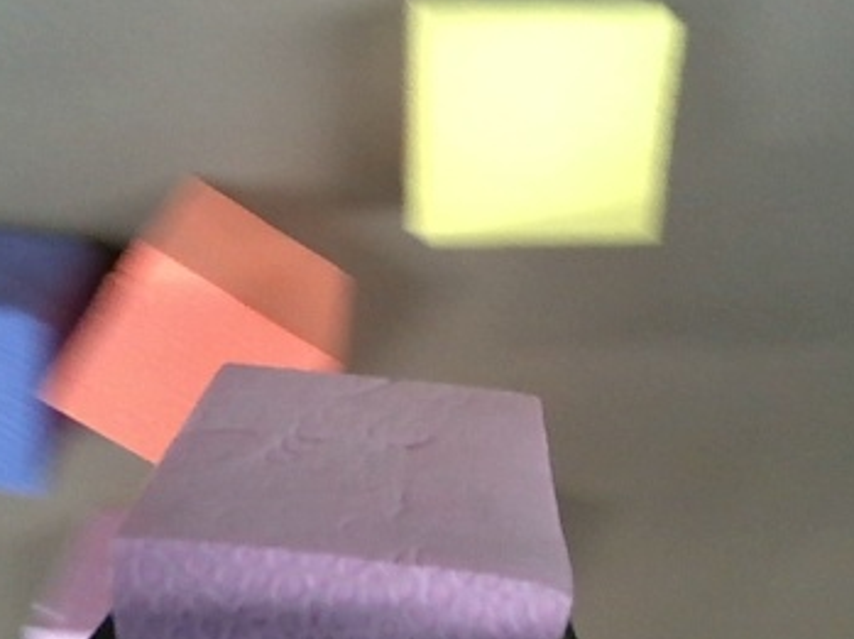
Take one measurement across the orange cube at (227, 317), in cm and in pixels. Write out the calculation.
Real size ≈ 8.1 cm
Edges: (141, 454), (281, 232)
Size in pixels = √((281 - 141)² + (454 - 232)²) = 262 px
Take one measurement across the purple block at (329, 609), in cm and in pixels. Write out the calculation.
Real size ≈ 5.7 cm
Edges: (116, 609), (568, 609)
Size in pixels = 568 - 116 = 452 px
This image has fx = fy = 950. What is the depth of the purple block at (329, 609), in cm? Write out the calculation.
Distance from the camera = focal length · real size / size in pixels = 950 · 5.7 / 452 = 12.0 cm
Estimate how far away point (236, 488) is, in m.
0.128
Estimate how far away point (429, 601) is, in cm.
11.7
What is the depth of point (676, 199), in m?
0.312
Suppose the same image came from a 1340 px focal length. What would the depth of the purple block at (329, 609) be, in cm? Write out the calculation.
Distance from the camera = focal length · real size / size in pixels = 1340 · 5.7 / 452 = 16.9 cm
